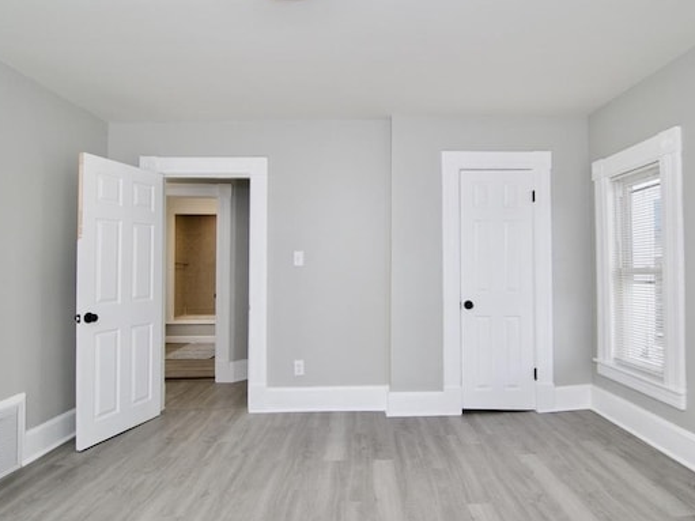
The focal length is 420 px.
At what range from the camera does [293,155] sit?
3.72m

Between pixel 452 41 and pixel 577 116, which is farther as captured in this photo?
pixel 577 116

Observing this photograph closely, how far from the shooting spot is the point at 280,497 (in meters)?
2.28

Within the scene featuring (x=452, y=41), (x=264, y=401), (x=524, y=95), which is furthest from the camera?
(x=264, y=401)

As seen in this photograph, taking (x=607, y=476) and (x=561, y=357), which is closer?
(x=607, y=476)

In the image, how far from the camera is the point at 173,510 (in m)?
2.19

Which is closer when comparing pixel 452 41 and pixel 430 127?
pixel 452 41

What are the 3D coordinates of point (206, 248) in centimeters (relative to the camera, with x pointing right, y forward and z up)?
(-272, 829, 24)

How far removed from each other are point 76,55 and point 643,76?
12.0 ft

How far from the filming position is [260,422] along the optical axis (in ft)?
11.2

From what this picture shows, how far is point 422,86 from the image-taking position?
9.60ft

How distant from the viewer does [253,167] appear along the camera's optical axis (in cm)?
371

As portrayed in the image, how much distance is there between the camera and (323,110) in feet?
11.4

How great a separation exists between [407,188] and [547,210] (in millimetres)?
1220

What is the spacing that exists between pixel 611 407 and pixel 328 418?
88.9 inches

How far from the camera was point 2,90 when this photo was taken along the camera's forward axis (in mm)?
2706

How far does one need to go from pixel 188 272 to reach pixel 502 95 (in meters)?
6.82

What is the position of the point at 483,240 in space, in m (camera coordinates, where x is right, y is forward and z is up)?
(1.17, 3.51, 0.17)

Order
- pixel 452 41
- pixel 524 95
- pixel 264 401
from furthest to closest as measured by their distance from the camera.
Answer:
pixel 264 401 → pixel 524 95 → pixel 452 41

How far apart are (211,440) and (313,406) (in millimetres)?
880

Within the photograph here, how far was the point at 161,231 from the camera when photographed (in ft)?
12.0

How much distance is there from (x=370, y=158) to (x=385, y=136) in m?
0.23

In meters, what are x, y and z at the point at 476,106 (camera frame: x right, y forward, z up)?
(1.04, 3.28, 1.23)
